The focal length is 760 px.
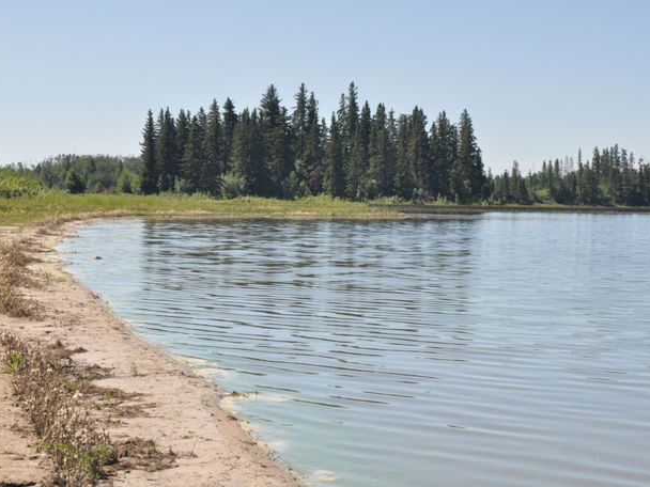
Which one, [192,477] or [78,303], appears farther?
[78,303]

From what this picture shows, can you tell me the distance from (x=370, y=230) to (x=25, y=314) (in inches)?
2343

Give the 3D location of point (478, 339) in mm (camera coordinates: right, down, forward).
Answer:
(3580, 2234, 17907)

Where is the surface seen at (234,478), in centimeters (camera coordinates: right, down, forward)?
(-95, 247, 800)

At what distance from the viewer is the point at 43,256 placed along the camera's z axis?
34395 millimetres

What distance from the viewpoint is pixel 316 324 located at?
778 inches

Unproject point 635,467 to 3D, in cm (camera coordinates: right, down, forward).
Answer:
(374, 270, 929)

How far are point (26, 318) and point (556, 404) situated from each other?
11.3m

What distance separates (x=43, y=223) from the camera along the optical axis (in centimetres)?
5865

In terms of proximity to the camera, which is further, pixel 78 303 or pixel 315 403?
pixel 78 303

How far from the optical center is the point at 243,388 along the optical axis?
12.6 m

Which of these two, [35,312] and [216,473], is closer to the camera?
[216,473]

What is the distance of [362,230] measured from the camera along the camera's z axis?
2959 inches

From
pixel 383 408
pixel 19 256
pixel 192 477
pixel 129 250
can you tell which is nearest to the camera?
pixel 192 477

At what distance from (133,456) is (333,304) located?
15.4 metres

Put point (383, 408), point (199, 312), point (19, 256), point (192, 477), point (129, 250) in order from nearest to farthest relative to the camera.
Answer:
point (192, 477) → point (383, 408) → point (199, 312) → point (19, 256) → point (129, 250)

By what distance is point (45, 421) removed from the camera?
844 cm

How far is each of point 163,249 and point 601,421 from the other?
120ft

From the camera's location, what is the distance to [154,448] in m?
8.59

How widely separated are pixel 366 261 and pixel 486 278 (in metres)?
8.78

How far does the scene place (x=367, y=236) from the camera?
64.1 metres

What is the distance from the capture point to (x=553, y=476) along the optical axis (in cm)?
889

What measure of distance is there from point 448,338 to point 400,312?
13.6 ft
